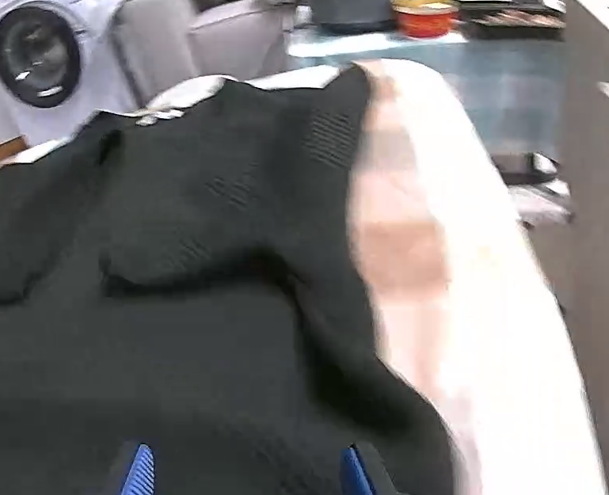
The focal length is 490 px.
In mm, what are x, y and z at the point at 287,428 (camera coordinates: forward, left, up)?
(218, 7, -84)

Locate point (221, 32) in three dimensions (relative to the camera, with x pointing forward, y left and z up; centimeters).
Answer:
(169.5, 28.3, 81.7)

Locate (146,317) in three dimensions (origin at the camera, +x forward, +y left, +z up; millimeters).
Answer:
(310, 105, -45)

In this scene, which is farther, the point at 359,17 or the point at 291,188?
the point at 359,17

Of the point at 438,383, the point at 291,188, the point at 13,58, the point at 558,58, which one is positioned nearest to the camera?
the point at 438,383

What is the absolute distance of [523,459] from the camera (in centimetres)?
19.5

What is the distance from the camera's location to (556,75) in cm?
96.3

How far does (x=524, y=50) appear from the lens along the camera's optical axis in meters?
0.95

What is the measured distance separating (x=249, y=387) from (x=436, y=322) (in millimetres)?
115

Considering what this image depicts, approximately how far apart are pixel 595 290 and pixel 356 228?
258 mm

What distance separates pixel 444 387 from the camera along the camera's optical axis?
0.24m

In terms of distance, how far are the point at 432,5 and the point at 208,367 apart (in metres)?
1.03

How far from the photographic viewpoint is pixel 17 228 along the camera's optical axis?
0.46m

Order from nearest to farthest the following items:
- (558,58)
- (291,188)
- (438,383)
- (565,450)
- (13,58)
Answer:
1. (565,450)
2. (438,383)
3. (291,188)
4. (558,58)
5. (13,58)

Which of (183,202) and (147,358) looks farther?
(183,202)

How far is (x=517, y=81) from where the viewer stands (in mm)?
991

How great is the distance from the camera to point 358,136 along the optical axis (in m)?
0.43

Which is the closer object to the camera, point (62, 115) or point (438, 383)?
point (438, 383)

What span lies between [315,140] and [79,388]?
0.28m

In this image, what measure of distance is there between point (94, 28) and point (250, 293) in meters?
2.02

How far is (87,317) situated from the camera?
0.32 m

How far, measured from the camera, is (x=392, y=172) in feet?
1.38

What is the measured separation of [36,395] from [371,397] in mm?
212
